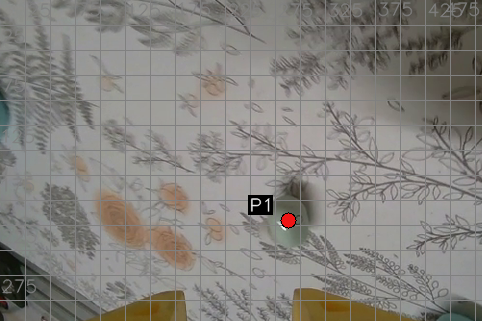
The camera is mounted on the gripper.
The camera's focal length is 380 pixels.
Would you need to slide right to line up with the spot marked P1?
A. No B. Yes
B
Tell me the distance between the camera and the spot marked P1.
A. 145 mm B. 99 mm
A
